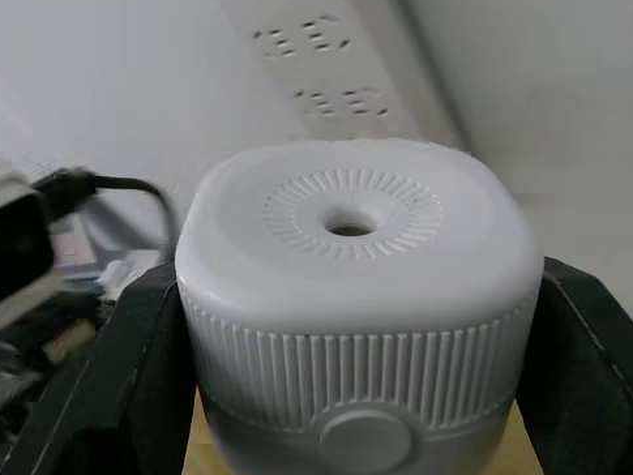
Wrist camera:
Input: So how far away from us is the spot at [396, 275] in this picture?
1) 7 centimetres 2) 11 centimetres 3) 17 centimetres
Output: 1
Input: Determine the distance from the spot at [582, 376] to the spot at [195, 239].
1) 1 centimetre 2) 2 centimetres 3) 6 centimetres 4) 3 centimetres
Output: 3
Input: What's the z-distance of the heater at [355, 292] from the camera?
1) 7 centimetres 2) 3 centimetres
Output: 1
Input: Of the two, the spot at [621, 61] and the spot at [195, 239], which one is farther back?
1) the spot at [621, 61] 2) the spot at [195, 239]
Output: 1
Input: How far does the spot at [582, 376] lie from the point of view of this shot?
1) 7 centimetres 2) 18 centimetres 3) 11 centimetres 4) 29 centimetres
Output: 1
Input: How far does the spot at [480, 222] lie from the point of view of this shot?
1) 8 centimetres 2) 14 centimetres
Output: 1
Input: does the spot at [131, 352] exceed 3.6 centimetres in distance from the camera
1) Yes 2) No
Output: 1
